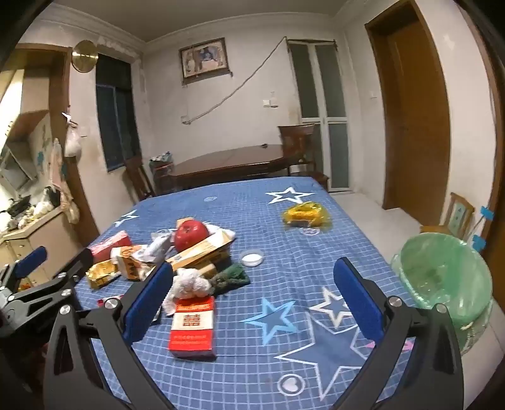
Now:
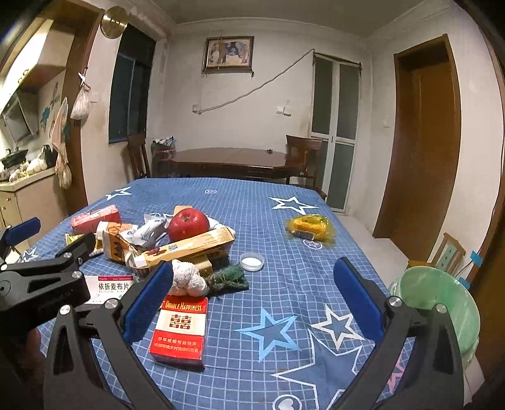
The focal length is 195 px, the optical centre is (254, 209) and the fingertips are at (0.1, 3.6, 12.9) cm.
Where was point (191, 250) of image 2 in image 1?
[194, 257]
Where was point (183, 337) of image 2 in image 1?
[194, 333]
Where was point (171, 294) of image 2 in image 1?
[181, 298]
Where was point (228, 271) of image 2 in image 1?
[229, 270]
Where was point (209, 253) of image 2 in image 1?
[211, 257]
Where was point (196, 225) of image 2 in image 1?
[196, 234]
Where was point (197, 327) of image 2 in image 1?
[206, 323]
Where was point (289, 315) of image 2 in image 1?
[287, 301]
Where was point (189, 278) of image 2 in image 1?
[193, 281]
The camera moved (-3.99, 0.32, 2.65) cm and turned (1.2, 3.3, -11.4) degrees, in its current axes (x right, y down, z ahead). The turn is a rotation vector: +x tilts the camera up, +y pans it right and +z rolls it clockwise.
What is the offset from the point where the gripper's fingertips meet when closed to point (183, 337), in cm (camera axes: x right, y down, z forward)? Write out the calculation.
In image 1: (194, 333)
Lens distortion: too large to triangulate
Depth ≈ 16.6 cm
Right of the camera ≈ -7.7 cm
Down from the camera ≈ 13.9 cm
Offset = (right, down, depth) - fingertips = (-7.7, 13.9, 16.6) - (0.1, 3.6, 12.9) = (-7.8, 10.3, 3.7) cm
Between the fingers? no
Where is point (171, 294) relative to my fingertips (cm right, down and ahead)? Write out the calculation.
In image 1: (181, 298)
Lens distortion: too large to triangulate
Depth ≈ 21.3 cm
Right of the camera ≈ -10.4 cm
Down from the camera ≈ 10.8 cm
Offset = (right, down, depth) - fingertips = (-10.4, 10.8, 21.3) - (0.1, 3.6, 12.9) = (-10.5, 7.2, 8.4) cm
Between the fingers? no
